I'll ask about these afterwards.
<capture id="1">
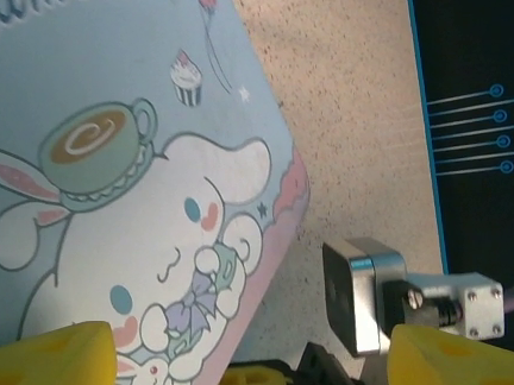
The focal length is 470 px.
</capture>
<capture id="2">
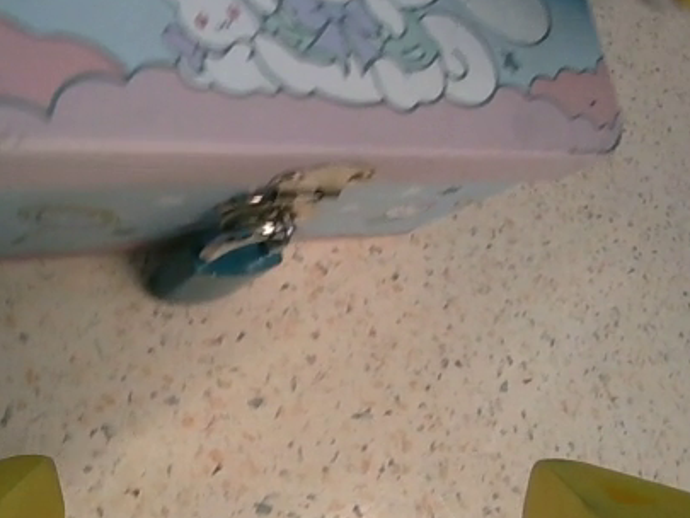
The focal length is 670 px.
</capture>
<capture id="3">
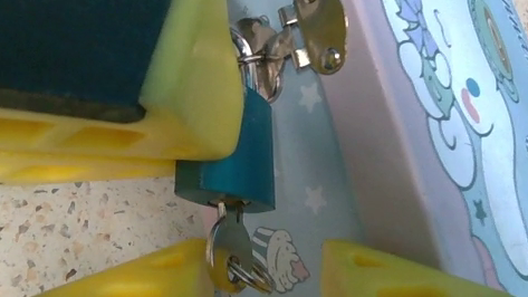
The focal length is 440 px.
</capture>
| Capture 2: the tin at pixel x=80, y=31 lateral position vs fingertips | Left 3 centimetres |
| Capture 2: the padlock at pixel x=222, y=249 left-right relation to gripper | Left |
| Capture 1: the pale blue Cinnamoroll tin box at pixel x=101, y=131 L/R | Left |
